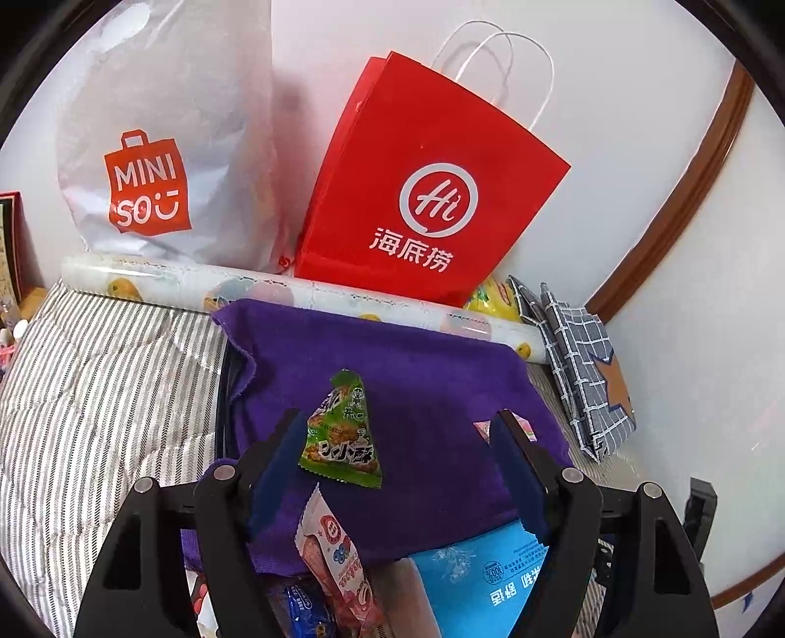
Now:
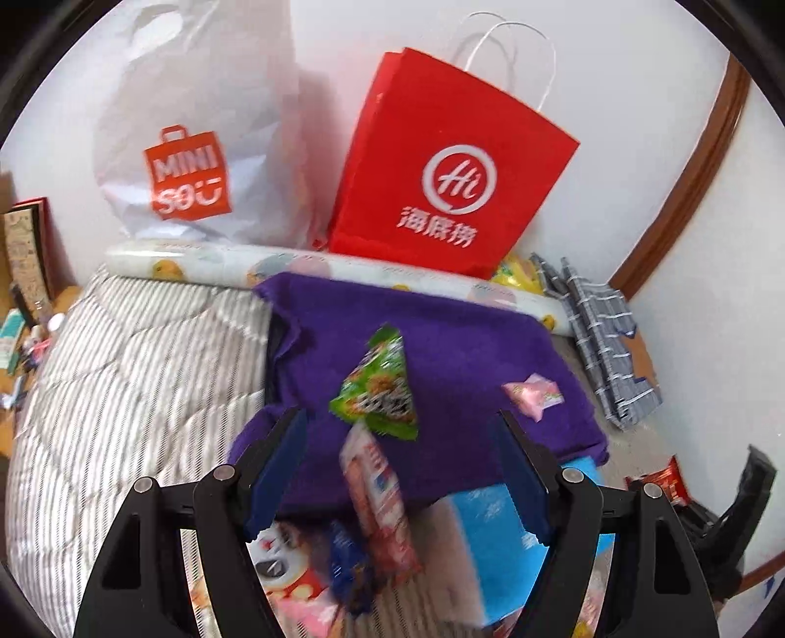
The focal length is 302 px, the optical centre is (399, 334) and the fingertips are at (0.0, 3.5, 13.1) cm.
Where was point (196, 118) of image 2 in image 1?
[157, 120]
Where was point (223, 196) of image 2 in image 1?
[182, 211]
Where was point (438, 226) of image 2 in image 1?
[413, 250]
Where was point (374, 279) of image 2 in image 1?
[341, 307]
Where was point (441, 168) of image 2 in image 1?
[420, 187]
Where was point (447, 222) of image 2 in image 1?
[422, 246]
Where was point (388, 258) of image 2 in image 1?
[357, 283]
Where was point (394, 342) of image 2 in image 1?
[357, 390]
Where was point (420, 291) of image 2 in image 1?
[390, 321]
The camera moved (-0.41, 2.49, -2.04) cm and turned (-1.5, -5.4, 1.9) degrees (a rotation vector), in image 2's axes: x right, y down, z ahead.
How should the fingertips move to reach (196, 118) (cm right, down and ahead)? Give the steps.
Same point in image 1: (157, 120)
Lens distortion: too large to triangulate
Depth: about 15.4 cm
Right of the camera: about -16.4 cm
Down from the camera: about -17.4 cm
From the fingertips = (right, down, depth) - fingertips = (-16.4, -17.4, 15.4) - (0.0, 3.5, 13.1) = (-16.4, -20.9, 2.3) cm
Between the fingers? no
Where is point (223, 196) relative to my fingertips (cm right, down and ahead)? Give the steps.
Same point in image 1: (182, 211)
Lens distortion: too large to triangulate
Depth: about 22.1 cm
Right of the camera: about -16.0 cm
Down from the camera: about -12.6 cm
From the fingertips = (right, down, depth) - fingertips = (-16.0, -12.6, 22.1) - (0.0, 3.5, 13.1) = (-16.0, -16.1, 9.0) cm
Between the fingers? no
